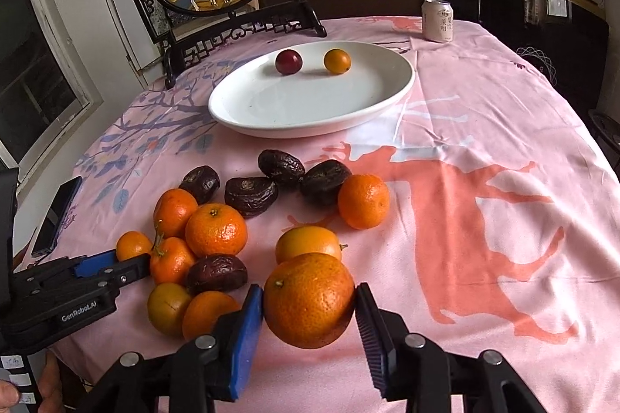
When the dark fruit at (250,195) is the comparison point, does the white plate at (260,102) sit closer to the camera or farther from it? farther
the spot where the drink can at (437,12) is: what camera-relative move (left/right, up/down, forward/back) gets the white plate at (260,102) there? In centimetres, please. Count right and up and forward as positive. (30.3, 24.3, 2.9)
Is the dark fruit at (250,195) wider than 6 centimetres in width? No.
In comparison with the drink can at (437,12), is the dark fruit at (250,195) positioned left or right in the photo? left
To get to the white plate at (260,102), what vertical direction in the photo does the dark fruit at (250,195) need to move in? up
